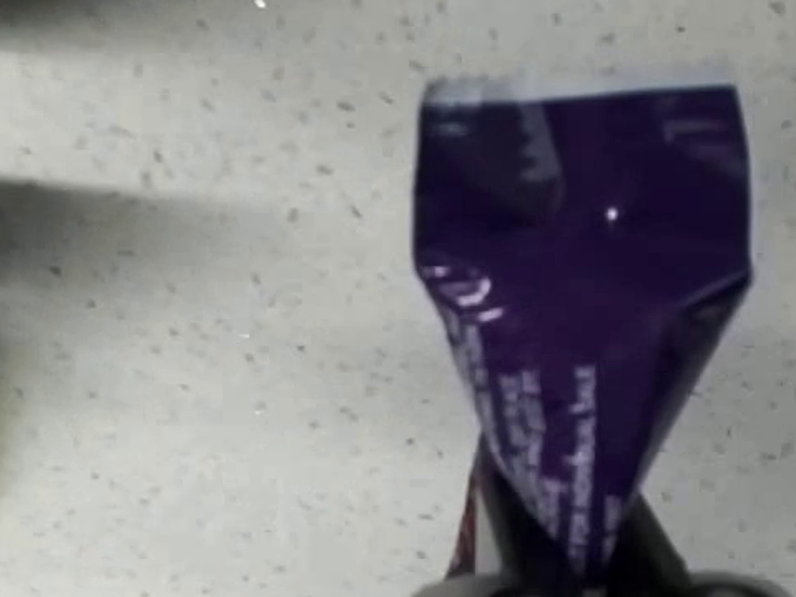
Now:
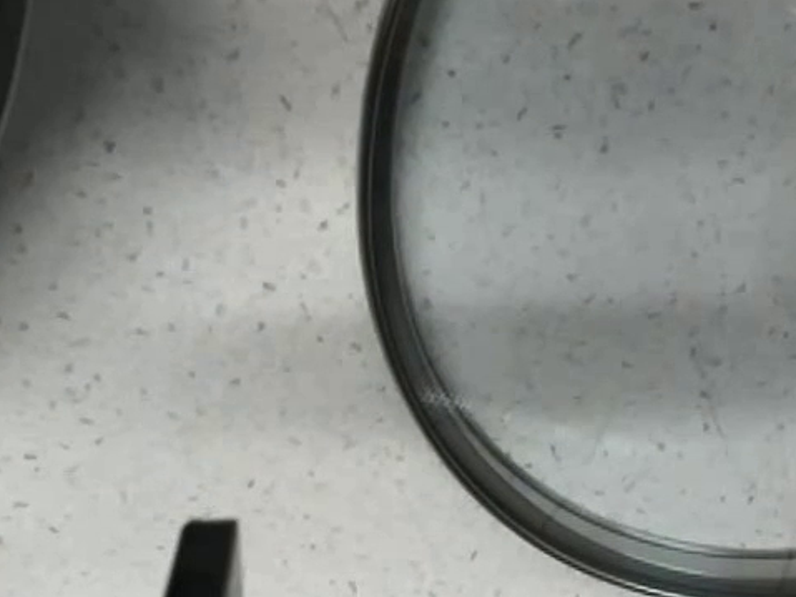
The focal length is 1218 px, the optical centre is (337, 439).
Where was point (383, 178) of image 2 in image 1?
out of view
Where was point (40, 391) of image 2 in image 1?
[372, 16]
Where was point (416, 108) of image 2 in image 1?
out of view
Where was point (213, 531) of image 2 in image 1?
moved
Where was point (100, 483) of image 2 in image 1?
hidden
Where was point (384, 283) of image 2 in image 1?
out of view
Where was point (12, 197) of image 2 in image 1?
out of view
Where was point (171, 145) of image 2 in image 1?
out of view
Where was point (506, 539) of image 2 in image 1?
out of view
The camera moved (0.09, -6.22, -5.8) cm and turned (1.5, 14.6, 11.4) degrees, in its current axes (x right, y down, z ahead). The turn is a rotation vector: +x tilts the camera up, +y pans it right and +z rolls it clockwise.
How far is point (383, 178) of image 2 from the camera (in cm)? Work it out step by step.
Match in image 1: out of view, so can't triangulate
Depth ~ 27.3 cm
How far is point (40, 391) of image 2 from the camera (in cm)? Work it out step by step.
Match in image 1: (372, 16)
Lens distortion: small
Without the rotation = (372, 16) rotated by (-1.5, -14.6, -11.4) degrees = (-25, 70)
Parallax in y = 70 - 391 = -321 px
Pixels from centre = 70 - 439 = -369 px
Depth = (focal length * move down - pixels from centre * move ahead) / parallax = (1218 * (-6.22) - (-369) * (-5.8)) / (-321) = (-7575.96 - 2140.2) / (-321) = -9716.16 / (-321) = 30.3 cm
